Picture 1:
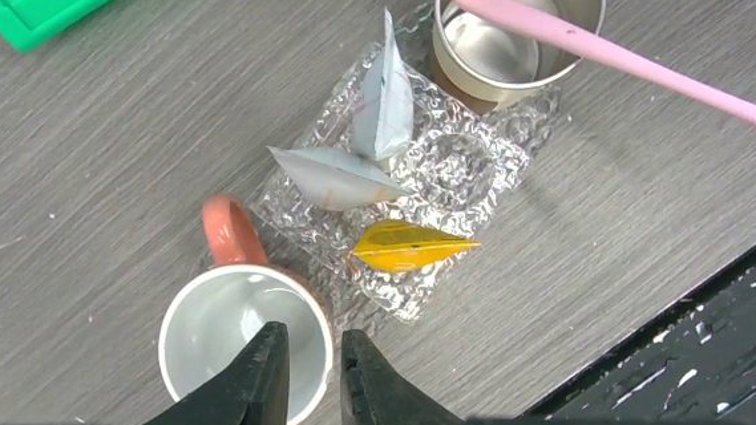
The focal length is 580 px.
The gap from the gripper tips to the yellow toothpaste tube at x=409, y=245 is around 3.4 inches.
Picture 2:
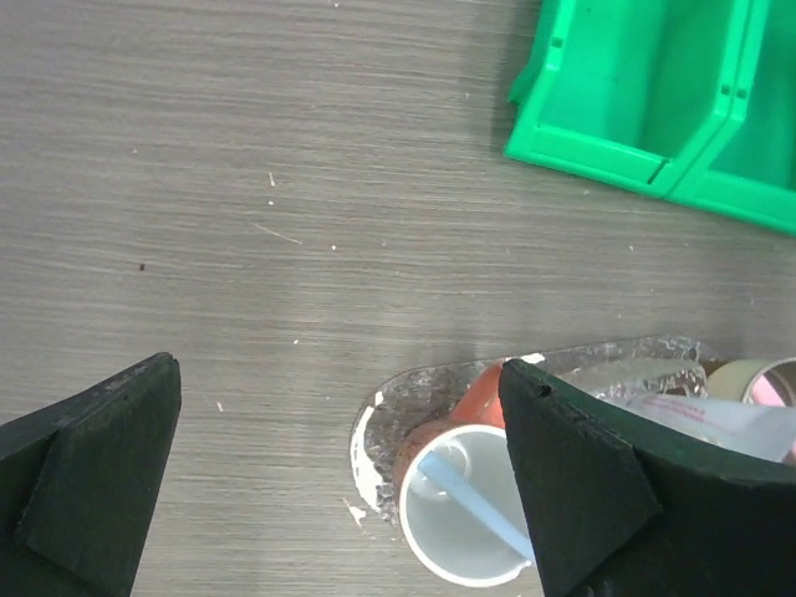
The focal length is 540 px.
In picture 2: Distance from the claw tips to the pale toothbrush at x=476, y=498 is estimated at 7.8 inches.
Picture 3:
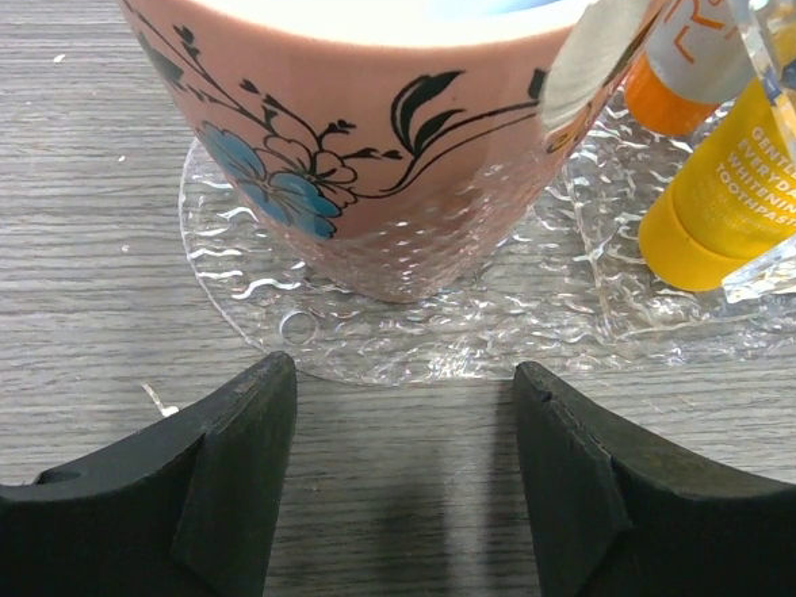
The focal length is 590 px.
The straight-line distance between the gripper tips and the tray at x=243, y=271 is 2.1 inches.
